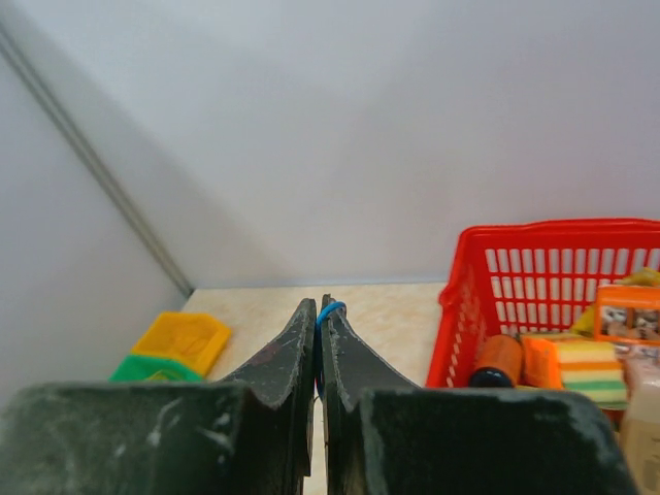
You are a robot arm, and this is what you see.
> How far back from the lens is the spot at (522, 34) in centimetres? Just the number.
53.7
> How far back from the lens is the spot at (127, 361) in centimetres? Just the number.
84.6
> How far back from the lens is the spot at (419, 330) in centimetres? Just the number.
77.0
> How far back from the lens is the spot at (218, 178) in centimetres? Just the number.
85.4
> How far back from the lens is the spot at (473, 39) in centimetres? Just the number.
55.7
